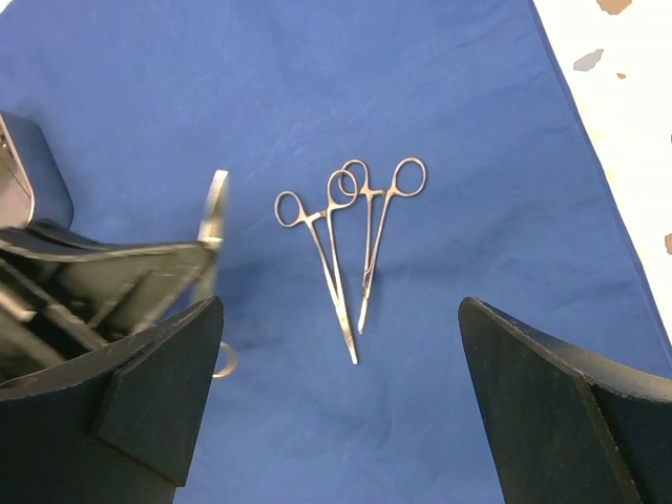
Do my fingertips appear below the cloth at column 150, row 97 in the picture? yes
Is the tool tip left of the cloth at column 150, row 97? no
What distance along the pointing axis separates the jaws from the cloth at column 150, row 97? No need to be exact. 28 cm
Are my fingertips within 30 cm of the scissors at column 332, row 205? yes
